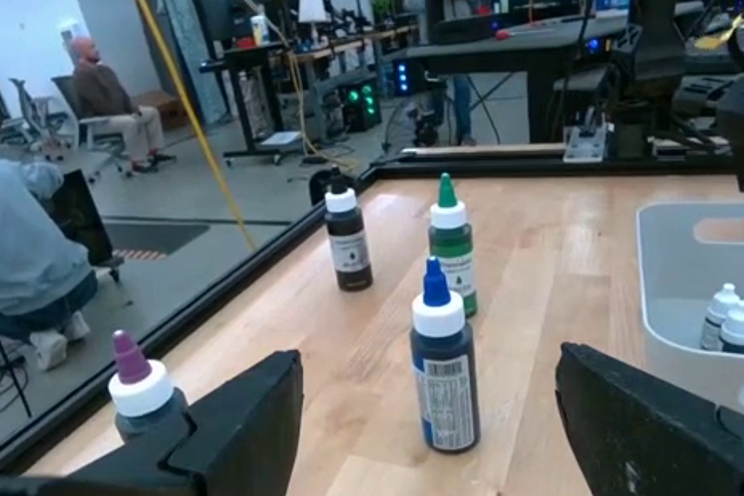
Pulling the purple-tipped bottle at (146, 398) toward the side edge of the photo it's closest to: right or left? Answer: left
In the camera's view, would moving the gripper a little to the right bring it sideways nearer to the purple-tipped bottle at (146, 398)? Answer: no
